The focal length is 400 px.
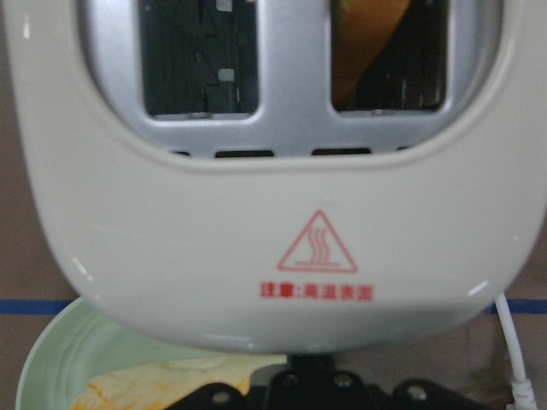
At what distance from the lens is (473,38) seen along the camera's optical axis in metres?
0.083

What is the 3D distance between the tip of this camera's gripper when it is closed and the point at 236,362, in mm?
94

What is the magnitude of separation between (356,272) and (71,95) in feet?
0.240

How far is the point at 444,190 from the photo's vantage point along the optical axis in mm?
86

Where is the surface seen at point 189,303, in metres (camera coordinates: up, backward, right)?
(-0.023, -0.092, -0.020)

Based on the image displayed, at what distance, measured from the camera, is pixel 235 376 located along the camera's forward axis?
229 millimetres

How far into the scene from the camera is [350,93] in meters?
0.108

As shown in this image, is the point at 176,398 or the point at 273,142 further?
the point at 176,398

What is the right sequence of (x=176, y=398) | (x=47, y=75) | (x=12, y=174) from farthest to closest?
(x=12, y=174)
(x=176, y=398)
(x=47, y=75)

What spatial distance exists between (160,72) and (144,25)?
0.50 inches

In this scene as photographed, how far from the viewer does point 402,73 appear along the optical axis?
0.318 feet

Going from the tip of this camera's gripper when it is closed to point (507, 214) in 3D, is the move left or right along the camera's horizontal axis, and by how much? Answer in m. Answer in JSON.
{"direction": "right", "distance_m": 0.040}

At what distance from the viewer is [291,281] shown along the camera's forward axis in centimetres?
8.9

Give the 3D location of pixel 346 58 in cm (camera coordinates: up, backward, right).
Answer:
(3.4, -9.1, 1.6)

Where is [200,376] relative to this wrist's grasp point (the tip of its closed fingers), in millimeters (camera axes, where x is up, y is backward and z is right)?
(-42, -70, -55)

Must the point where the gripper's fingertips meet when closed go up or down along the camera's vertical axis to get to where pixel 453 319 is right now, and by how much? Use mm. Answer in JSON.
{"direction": "up", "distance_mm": 30}

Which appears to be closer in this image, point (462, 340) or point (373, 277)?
point (373, 277)

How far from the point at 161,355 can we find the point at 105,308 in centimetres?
17.6

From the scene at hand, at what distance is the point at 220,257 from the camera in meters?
0.089

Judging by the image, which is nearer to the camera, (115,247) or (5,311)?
(115,247)

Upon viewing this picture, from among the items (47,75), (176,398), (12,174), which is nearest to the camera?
(47,75)

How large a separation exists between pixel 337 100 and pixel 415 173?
0.033 m

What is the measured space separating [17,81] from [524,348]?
1.006 ft

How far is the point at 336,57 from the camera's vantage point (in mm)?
91

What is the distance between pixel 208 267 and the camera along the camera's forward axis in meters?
0.090

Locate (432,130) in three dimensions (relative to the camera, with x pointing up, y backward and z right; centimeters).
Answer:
(1.6, -8.6, 3.4)

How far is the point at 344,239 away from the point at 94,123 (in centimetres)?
6.0
